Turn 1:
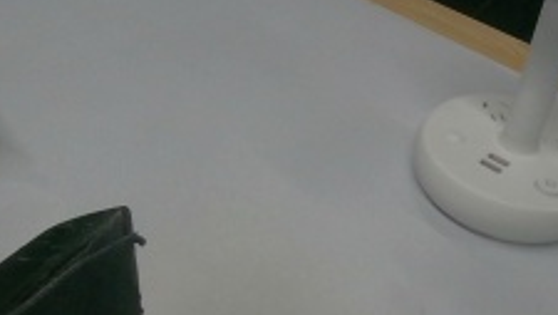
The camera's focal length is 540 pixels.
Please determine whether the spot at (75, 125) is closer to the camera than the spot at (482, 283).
No
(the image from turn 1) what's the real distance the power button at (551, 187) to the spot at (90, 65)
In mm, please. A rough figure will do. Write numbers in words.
Three hundred thirty-six millimetres
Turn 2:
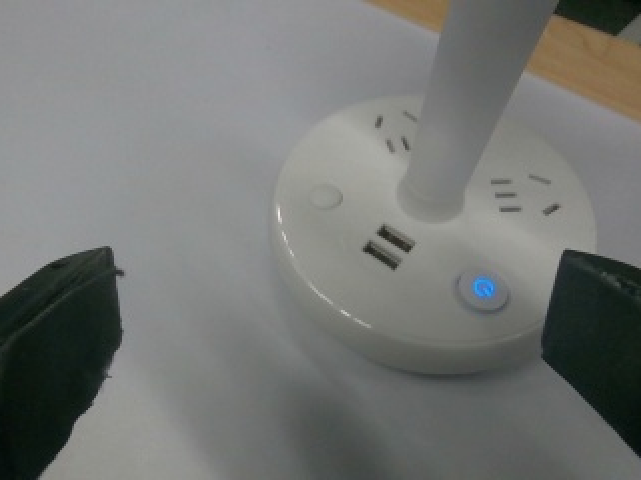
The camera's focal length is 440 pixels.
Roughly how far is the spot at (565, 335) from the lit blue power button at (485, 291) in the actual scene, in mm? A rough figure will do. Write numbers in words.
Fifty-eight millimetres
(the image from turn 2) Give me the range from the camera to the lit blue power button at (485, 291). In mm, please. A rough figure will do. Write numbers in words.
One hundred forty-three millimetres
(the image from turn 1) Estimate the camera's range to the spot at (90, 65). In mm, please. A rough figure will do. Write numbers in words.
Four hundred thirty millimetres
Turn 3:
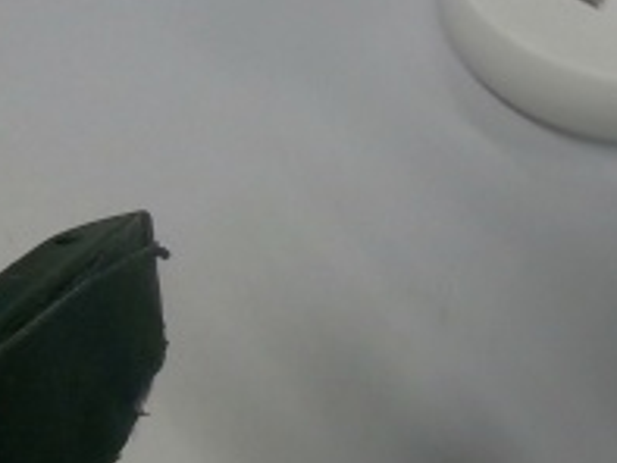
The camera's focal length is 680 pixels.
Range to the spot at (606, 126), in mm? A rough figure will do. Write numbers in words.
One hundred sixty-eight millimetres
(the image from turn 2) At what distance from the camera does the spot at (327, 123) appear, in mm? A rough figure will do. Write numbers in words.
One hundred eighty-three millimetres
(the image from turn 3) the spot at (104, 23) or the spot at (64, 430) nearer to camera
The spot at (64, 430)
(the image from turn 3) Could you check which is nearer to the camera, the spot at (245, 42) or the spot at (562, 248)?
The spot at (562, 248)
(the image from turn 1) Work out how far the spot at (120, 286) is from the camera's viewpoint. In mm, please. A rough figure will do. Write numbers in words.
Eighty-two millimetres
